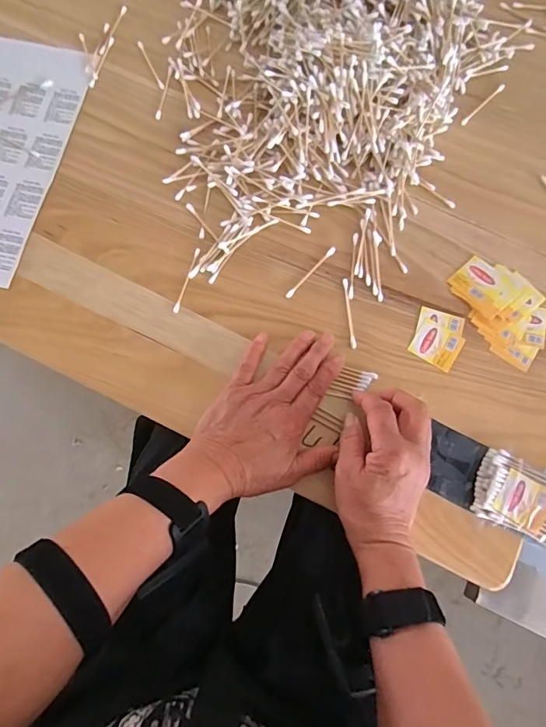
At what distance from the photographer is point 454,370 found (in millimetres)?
439

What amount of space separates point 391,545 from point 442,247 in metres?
0.296

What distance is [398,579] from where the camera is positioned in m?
0.333

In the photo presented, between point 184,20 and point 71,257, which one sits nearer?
point 71,257

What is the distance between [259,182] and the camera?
47.4 centimetres

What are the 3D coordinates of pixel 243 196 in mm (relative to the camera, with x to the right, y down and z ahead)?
(-31, -172, 474)

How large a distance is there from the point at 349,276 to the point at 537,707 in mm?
871

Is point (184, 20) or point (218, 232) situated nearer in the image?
point (218, 232)

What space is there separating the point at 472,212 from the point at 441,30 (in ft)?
0.657

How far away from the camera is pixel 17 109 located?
504 millimetres

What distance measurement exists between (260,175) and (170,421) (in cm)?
26.3

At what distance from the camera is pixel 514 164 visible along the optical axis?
1.624 feet

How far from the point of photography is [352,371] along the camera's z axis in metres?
0.435

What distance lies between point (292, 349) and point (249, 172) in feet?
0.635

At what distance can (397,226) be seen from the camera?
47.2 centimetres

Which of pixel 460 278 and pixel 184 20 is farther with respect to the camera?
pixel 184 20

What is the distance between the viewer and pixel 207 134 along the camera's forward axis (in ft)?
1.624

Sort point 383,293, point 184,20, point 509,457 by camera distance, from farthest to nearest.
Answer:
1. point 184,20
2. point 383,293
3. point 509,457

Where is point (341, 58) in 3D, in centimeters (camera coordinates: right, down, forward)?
(6.7, -29.7, 45.1)

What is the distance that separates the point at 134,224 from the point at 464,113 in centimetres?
37.7

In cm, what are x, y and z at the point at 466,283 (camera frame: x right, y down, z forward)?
(19.1, -8.0, 45.8)

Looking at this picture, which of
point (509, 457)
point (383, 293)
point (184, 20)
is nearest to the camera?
point (509, 457)

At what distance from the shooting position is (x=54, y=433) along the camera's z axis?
932mm
